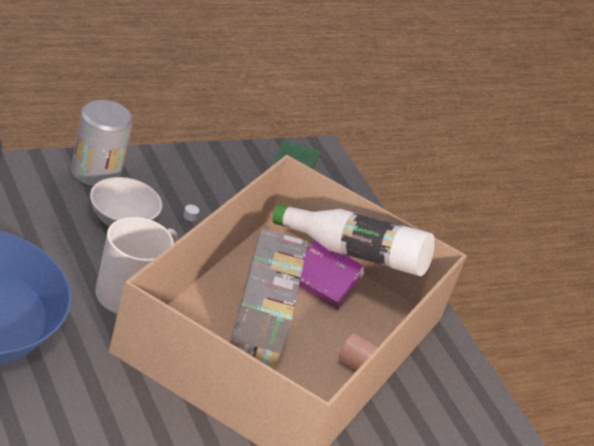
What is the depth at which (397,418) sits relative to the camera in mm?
1923

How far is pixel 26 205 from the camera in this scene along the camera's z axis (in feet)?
6.81

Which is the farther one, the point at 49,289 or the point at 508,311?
the point at 508,311

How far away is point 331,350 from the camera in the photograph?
6.531ft

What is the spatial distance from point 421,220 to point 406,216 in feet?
0.14

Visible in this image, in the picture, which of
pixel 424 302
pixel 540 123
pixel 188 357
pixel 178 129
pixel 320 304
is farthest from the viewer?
pixel 540 123

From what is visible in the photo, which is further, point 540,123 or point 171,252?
point 540,123

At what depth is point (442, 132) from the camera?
14.112 feet

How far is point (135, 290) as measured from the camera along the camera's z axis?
5.949 ft

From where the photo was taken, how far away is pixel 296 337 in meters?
1.99

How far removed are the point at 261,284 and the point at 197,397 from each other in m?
0.17

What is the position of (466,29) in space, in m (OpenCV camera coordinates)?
(0.558, -0.637, 4.837)

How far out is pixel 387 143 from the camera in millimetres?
4182

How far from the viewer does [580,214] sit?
4.14 meters

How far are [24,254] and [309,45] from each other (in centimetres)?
265.1

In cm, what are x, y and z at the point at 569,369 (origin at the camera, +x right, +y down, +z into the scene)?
(66.6, 35.8, 359.5)

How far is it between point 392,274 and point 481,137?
228.0 cm
